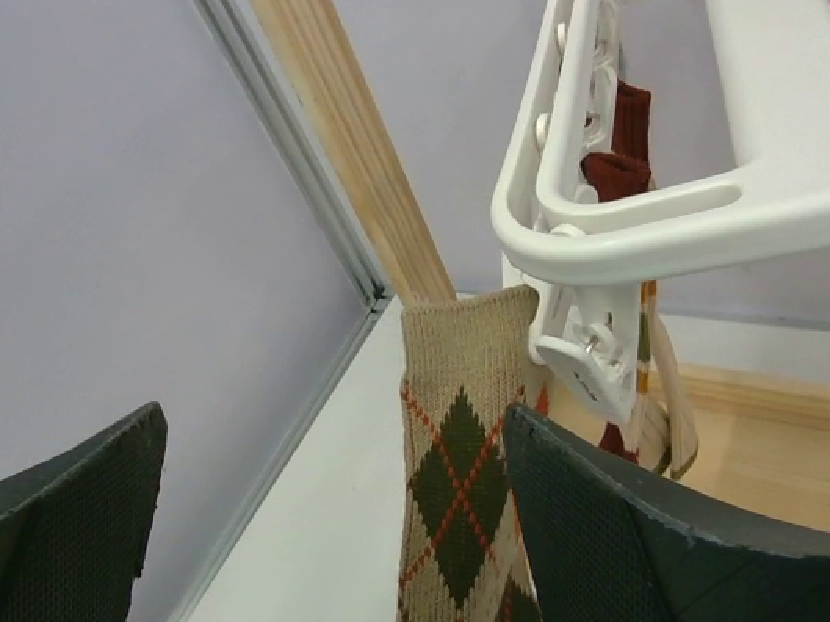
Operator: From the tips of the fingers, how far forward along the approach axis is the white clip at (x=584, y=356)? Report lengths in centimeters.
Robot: About 2.9 cm.
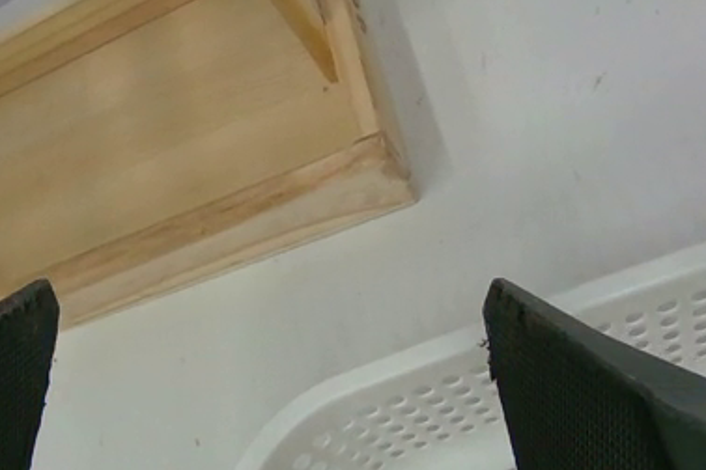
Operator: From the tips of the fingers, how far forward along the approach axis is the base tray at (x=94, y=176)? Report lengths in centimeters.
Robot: About 25.8 cm.
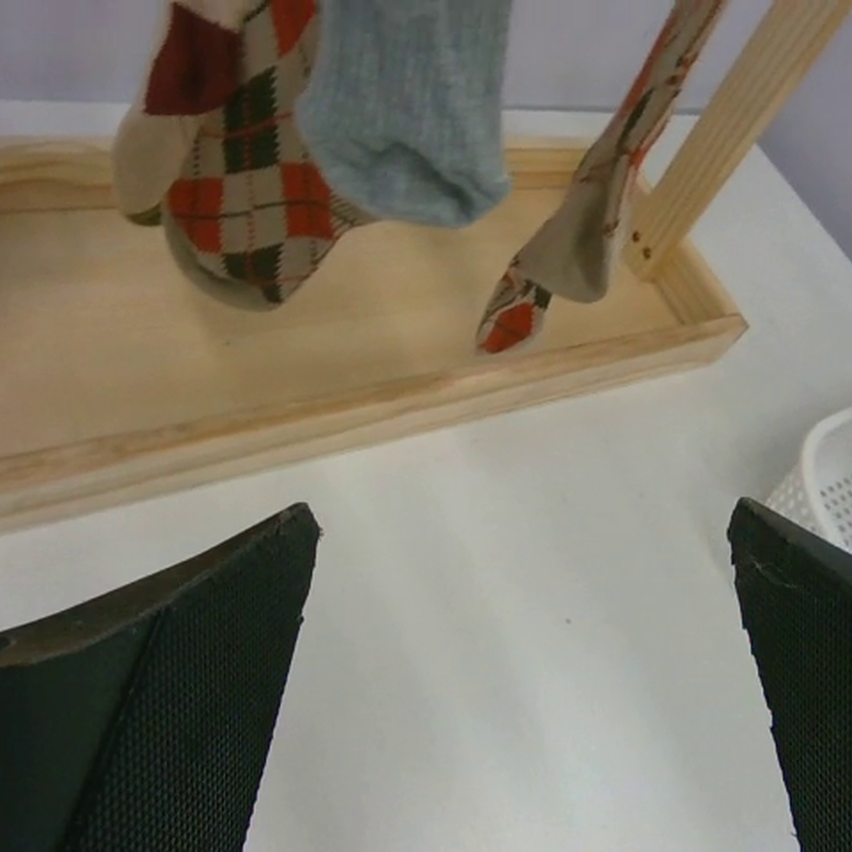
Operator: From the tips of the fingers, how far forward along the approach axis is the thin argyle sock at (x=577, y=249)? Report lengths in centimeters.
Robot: About 13.1 cm.
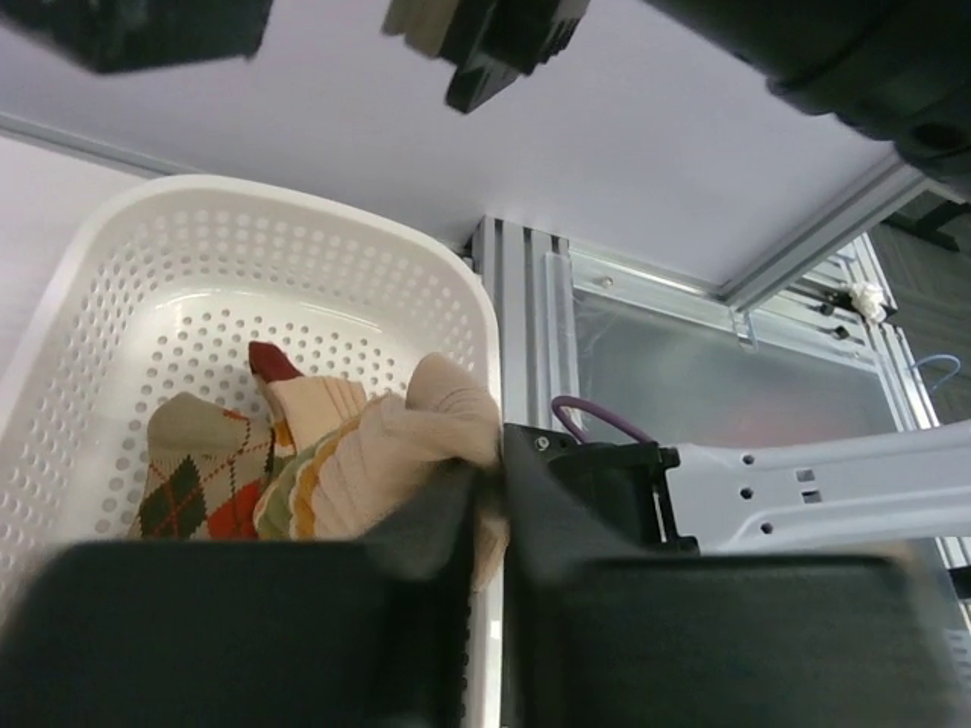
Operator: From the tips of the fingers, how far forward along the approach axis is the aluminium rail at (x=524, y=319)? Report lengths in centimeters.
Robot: About 27.8 cm.
